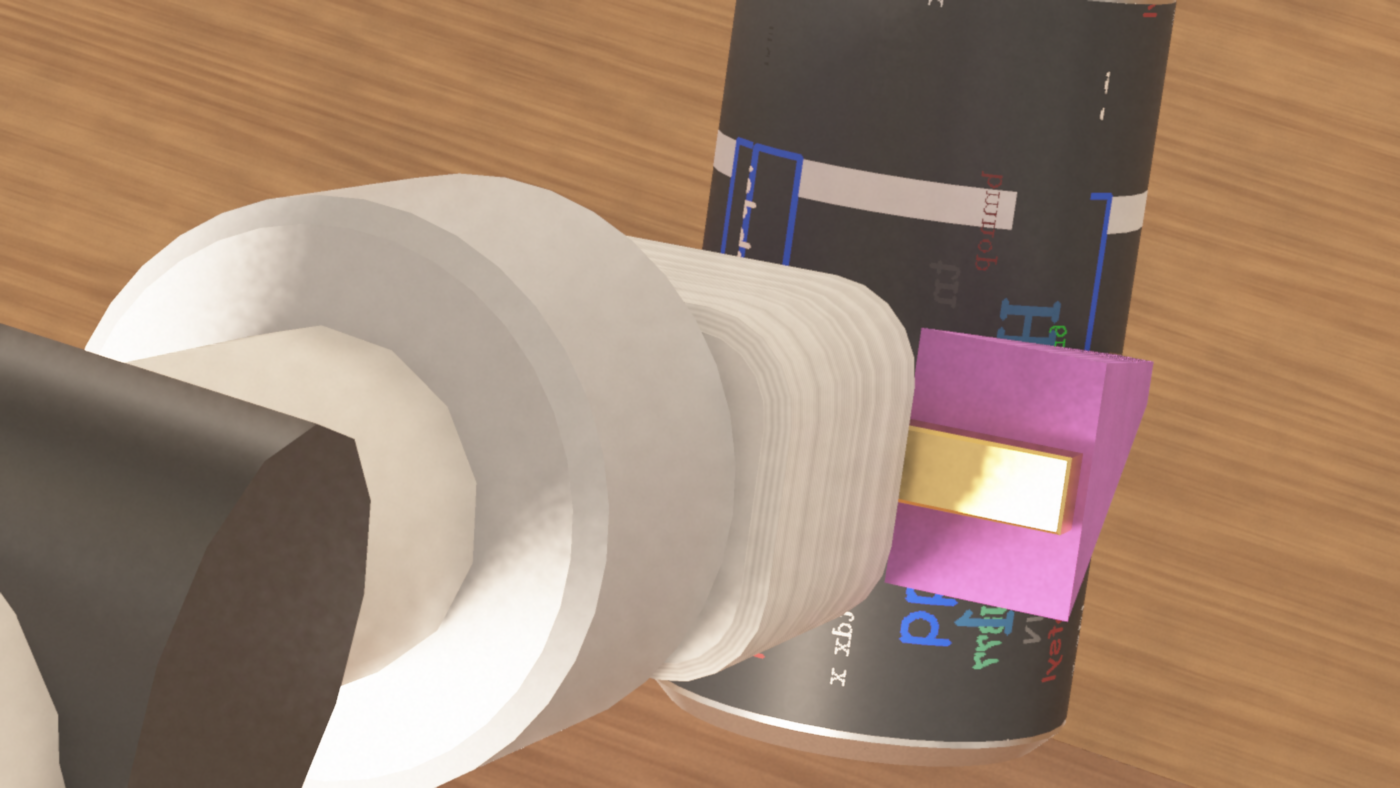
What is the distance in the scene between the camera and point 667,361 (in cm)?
50.7

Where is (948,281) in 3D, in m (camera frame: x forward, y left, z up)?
(0.649, -0.036, 0.016)

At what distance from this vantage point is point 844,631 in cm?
65.8

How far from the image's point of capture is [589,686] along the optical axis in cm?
50.1

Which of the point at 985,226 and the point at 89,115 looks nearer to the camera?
the point at 985,226

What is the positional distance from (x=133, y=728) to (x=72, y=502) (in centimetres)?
2.2

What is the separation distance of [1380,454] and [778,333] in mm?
1539

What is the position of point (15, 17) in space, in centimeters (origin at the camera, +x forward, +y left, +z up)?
(223.5, 34.4, 18.9)

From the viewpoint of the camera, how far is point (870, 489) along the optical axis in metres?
0.556

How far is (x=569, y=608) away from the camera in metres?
0.485

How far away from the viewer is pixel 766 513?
0.524 m

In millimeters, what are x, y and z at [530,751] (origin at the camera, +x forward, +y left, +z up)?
(877, 33, -71)

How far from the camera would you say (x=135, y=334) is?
1.640ft

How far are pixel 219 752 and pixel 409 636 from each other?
0.066m

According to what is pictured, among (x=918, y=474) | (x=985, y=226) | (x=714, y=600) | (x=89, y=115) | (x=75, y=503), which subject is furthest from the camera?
(x=89, y=115)

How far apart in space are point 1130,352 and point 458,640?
63.30 inches

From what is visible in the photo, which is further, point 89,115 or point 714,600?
point 89,115

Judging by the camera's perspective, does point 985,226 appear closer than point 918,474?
No

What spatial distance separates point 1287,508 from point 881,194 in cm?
138.6

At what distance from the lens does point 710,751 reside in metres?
0.878

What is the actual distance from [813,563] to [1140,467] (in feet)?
4.920

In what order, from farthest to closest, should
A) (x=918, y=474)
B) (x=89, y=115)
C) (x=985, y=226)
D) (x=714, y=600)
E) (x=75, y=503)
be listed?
(x=89, y=115) > (x=985, y=226) > (x=918, y=474) > (x=714, y=600) > (x=75, y=503)

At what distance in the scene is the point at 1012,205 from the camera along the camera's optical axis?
2.129ft
